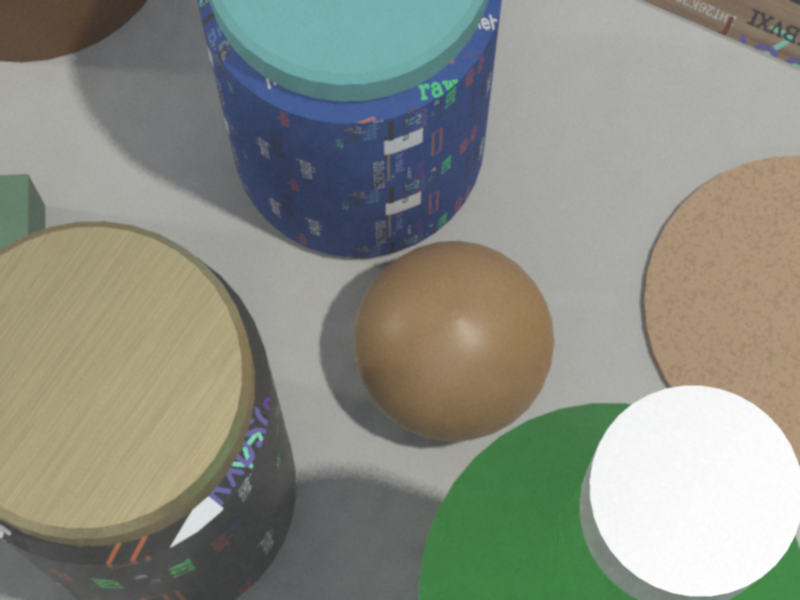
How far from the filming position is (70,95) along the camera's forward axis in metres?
0.62

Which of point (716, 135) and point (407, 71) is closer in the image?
point (407, 71)

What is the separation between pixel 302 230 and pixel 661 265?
0.11m

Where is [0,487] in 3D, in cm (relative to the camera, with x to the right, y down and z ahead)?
(-8.7, 4.1, 44.1)

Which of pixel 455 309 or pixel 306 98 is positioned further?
pixel 455 309

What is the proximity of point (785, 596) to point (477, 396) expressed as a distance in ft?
0.59

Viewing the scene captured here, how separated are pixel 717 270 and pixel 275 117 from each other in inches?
6.52

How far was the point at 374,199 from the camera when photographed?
550 mm

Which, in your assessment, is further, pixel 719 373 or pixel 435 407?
pixel 719 373

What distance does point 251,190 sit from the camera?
591 mm

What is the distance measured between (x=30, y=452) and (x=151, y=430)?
0.03m

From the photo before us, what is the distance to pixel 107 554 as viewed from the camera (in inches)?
17.93

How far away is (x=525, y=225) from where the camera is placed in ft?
2.00

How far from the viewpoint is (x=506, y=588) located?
362 millimetres

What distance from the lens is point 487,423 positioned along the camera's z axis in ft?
1.83

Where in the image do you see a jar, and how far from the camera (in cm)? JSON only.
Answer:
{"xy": [136, 419], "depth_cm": 44.5}

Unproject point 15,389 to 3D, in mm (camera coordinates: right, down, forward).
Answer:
(-85, 20, 447)

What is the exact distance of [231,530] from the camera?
488mm
